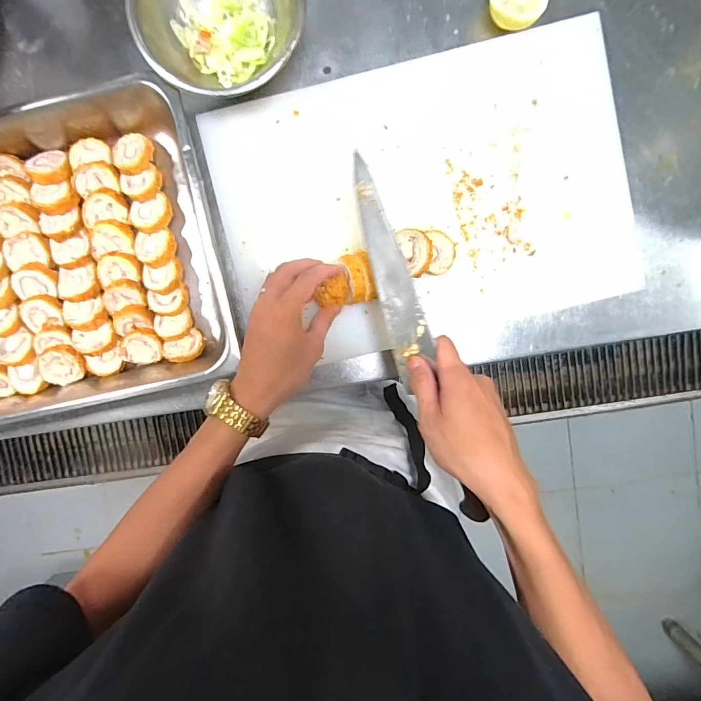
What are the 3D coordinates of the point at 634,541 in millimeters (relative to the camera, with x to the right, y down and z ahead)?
(1054, 709, 1532)

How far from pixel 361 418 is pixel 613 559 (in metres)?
1.553

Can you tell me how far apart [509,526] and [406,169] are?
375mm

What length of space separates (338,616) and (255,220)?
0.398m

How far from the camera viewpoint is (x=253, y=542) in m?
0.265

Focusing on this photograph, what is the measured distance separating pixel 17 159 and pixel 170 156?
17.2 centimetres

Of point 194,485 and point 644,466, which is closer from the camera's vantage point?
point 194,485

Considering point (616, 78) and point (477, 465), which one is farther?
point (616, 78)

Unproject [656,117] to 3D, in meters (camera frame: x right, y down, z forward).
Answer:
(0.352, -0.269, 0.464)

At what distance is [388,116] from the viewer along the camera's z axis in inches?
17.59

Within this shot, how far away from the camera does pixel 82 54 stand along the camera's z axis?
0.457m

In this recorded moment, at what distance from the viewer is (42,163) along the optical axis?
440mm

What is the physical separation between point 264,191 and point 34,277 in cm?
28.7

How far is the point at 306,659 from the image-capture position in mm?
182

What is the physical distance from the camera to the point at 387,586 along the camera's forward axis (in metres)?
0.230

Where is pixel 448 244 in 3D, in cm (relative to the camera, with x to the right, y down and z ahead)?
(10.8, -11.9, 44.6)

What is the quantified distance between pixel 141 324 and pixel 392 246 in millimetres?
304

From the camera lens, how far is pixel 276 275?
403mm

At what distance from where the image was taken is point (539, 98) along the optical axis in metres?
0.444

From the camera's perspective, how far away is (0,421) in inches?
17.84

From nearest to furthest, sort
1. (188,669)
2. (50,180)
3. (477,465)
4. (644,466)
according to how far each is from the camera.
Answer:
(188,669) < (477,465) < (50,180) < (644,466)

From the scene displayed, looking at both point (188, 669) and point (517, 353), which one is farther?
point (517, 353)

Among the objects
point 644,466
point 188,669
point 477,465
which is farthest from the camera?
point 644,466
